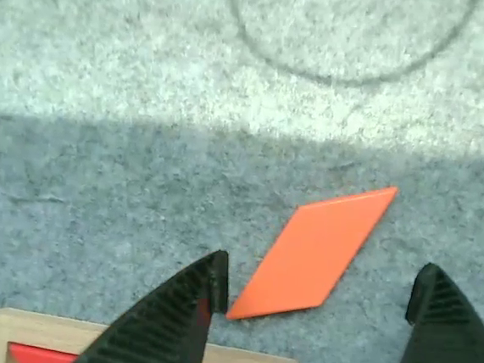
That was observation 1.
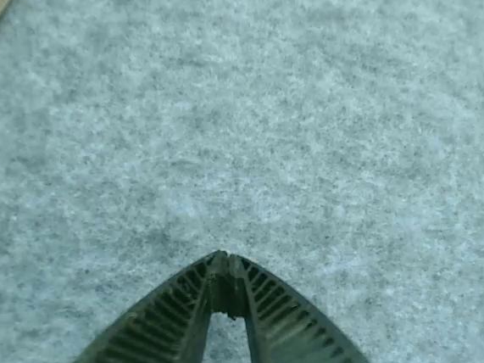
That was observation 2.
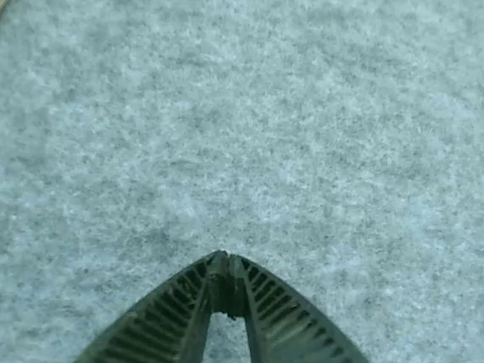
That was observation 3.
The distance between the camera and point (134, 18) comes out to 5.7 inches.
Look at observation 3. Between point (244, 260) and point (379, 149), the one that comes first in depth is point (244, 260).
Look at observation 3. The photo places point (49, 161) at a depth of 5.1 inches.
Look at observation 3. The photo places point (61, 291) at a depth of 4.8 inches.
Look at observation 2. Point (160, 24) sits 5.8 inches from the camera.
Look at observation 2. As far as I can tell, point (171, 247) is 5.2 inches from the camera.
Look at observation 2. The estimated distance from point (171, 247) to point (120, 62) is 2.7 inches.
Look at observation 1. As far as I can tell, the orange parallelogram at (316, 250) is 5.2 inches from the camera.
